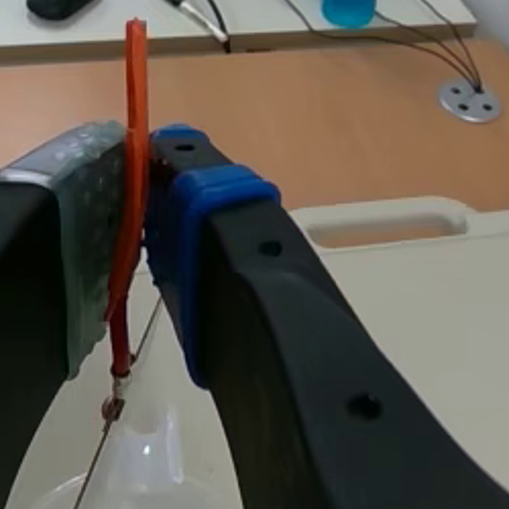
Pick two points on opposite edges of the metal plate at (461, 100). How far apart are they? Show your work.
True span ≈ 7.4 cm
Opposite edges: (438, 93), (501, 110)
Span in pixels = √((501 − 438)² + (110 − 93)²) = 65 px
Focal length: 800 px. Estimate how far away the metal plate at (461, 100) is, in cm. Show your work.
Depth = focal length × true span ÷ span in pixels = 800 × 7.4 ÷ 65 = 91.1 cm
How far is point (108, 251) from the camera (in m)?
0.120
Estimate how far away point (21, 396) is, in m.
0.095
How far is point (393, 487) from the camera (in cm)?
5.8
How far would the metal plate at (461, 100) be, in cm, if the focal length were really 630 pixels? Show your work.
Depth = focal length × true span ÷ span in pixels = 630 × 7.4 ÷ 65 = 71.7 cm
